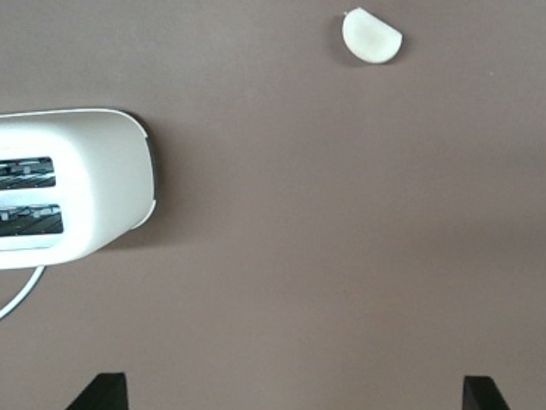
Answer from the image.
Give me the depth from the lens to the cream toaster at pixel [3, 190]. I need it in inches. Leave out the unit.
21.0
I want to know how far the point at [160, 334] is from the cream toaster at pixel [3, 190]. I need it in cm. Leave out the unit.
25.4
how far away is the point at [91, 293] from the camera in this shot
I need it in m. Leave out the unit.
0.693
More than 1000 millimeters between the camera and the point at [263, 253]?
no
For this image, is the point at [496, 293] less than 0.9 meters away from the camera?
yes
